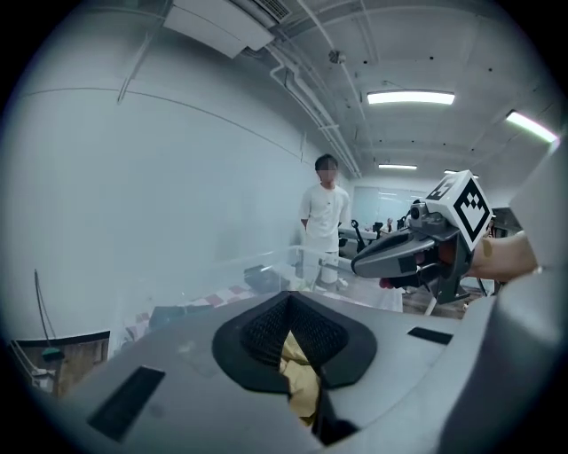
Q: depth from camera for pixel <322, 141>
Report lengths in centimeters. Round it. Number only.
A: 286
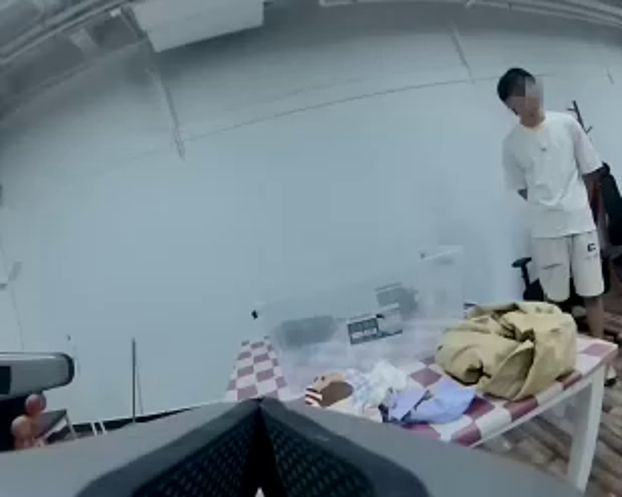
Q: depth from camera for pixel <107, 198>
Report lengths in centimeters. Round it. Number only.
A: 197
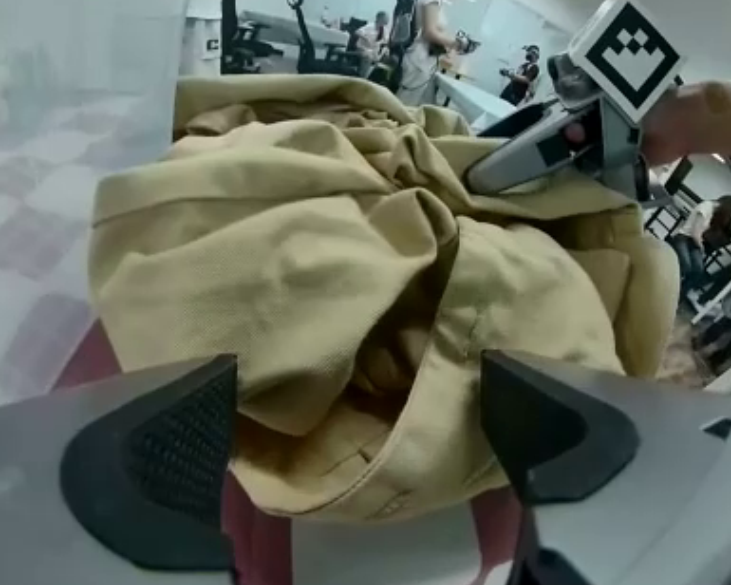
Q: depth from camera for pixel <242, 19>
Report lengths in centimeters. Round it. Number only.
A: 197
